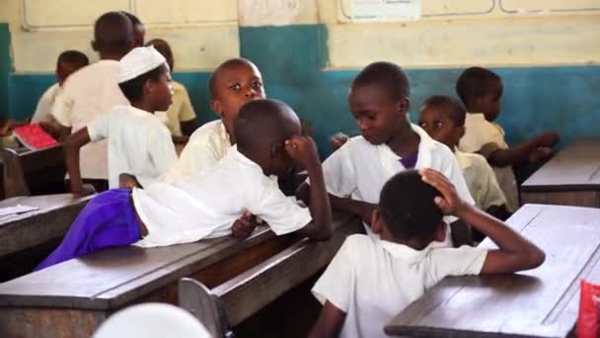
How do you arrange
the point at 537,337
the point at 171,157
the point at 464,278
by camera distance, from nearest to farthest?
the point at 537,337 < the point at 464,278 < the point at 171,157

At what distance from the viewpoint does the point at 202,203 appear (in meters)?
3.47

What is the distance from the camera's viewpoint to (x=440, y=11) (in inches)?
249

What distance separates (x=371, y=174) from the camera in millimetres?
3814

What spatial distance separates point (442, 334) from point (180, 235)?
133 cm

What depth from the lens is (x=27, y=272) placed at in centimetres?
473

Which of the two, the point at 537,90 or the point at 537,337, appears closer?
the point at 537,337

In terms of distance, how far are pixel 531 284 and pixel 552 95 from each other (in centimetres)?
360

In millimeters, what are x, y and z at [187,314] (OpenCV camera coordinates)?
(-141, 181, 1311)

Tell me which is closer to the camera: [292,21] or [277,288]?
[277,288]

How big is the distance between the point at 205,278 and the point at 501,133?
3.00 metres

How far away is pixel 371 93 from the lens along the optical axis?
3682 millimetres

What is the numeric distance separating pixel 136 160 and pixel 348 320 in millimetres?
1919

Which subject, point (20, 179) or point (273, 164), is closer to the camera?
point (273, 164)

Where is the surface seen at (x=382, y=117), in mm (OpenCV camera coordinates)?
(287, -181, 3672)

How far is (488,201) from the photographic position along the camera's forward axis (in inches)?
197

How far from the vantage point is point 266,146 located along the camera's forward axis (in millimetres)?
3484

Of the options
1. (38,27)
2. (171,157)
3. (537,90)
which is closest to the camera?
(171,157)

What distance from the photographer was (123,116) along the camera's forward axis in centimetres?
456

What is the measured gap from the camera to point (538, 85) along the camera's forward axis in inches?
243

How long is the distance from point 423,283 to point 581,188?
1.82 metres

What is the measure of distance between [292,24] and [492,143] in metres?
1.67

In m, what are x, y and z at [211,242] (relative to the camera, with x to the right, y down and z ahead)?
(-0.29, 0.24, 3.45)
